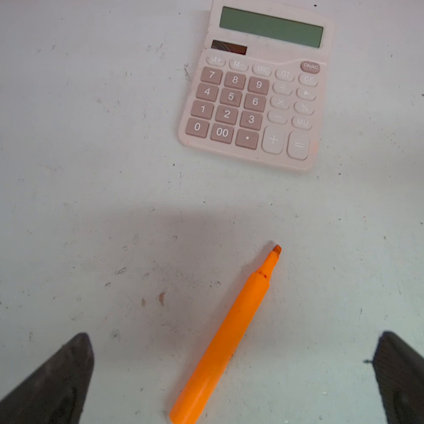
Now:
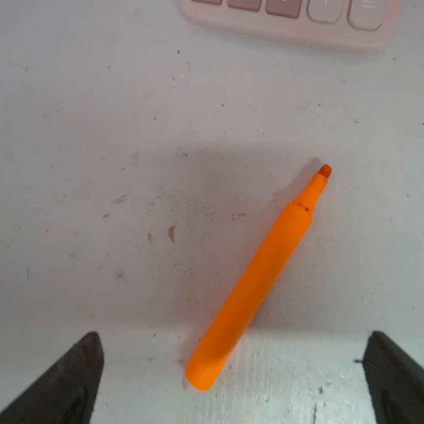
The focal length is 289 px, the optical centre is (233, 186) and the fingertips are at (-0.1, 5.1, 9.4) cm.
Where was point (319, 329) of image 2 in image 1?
[277, 375]
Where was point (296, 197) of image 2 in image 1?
[258, 268]
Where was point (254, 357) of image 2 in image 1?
[226, 404]
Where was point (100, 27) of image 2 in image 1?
[116, 145]
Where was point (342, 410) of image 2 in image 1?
out of view
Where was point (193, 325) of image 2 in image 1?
[176, 378]
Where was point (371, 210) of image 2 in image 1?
[310, 279]
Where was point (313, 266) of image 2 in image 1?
[271, 323]
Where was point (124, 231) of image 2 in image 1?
[121, 297]
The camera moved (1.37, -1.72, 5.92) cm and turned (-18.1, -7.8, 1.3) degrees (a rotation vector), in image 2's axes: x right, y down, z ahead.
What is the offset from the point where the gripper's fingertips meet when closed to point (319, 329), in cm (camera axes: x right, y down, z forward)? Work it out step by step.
Same point in image 1: (277, 375)
Lens distortion: small
Without the rotation = (277, 375) rotated by (18.1, 7.8, -1.3) degrees = (313, 266)
Disparity in y = 266 - 329 = -63 px
Pixels from centre = 266 - 186 = 80 px
Depth = (focal length × move down - pixels from centre × move ahead) / disparity = (289 × (-1.72) - 80 × 5.92) / (-63) = (-497.08 - 473.6) / (-63) = -970.68 / (-63) = 15.4 cm
Right of the camera ≈ 4.6 cm
Down from the camera ≈ 7.1 cm
From the fingertips = (right, down, depth) - fingertips = (4.6, 7.1, 15.4) - (-0.1, 5.1, 9.4) = (4.7, 2.0, 6.0) cm
Would the fingertips close on that exact spot? no
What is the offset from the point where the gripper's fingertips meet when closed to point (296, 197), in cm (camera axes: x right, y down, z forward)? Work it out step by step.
Same point in image 1: (258, 268)
Lens distortion: small, but non-square pixels can throw off triangulation
Estimated depth ≈ 14.8 cm
Right of the camera = (x - centre x) × depth / focal length = (296 - 233) × 14.8 / 289 = 3.2 cm
Down from the camera = (y - centre y) × depth / focal length = (197 - 186) × 14.8 / 289 = 0.6 cm
From the fingertips = (right, down, depth) - fingertips = (3.2, 0.6, 14.8) - (-0.1, 5.1, 9.4) = (3.3, -4.5, 5.4) cm
Would the fingertips close on that exact spot? no
